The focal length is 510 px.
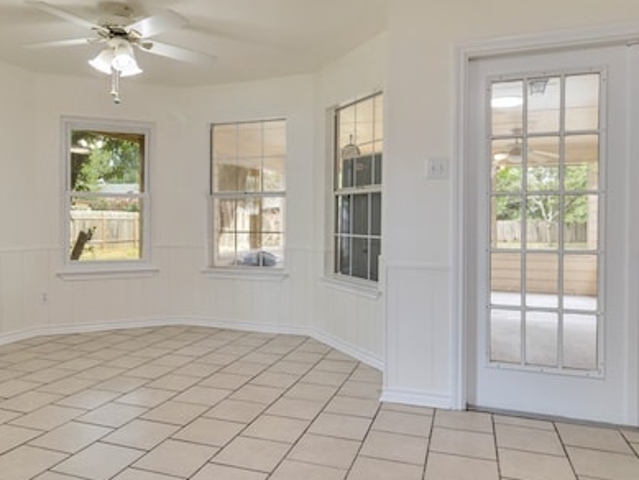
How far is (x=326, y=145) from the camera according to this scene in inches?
186

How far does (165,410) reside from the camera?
2.95 metres

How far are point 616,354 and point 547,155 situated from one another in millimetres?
1165

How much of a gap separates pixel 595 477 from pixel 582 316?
0.93 m

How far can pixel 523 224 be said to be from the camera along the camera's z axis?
308cm

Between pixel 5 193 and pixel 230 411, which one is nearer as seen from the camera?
pixel 230 411

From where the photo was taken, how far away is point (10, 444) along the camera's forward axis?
2.42 metres

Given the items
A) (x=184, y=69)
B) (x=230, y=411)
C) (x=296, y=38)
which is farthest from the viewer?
(x=184, y=69)

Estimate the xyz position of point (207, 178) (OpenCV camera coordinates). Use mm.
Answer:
(-1193, -652, 5310)

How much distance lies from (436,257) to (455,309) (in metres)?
0.33

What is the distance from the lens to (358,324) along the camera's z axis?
4.20 meters

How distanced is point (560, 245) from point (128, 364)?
3.13 meters

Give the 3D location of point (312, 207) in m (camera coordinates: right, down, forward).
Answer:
(-0.08, -0.31, 4.90)

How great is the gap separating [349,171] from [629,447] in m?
2.81

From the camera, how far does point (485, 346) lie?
3.15 metres

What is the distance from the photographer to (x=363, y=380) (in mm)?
3637

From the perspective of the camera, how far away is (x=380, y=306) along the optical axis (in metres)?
3.93

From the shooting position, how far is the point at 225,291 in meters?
5.27

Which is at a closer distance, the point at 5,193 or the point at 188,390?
the point at 188,390

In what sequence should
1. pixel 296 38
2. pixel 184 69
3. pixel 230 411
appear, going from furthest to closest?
1. pixel 184 69
2. pixel 296 38
3. pixel 230 411

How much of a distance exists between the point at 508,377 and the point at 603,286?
0.73 m

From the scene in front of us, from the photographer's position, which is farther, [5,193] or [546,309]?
[5,193]

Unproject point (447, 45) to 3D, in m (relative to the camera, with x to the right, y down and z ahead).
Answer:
(0.75, -1.16, 3.08)
